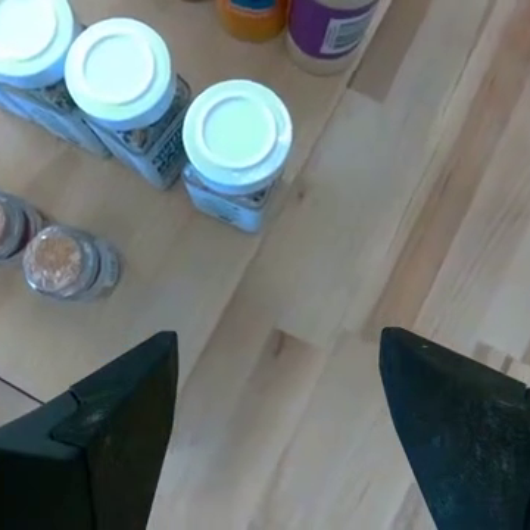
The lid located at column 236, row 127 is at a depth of 0.193 m.
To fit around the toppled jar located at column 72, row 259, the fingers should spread 0.036 m.
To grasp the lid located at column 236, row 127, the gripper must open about 0.044 m.
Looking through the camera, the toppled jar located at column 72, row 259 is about 0.241 m away.
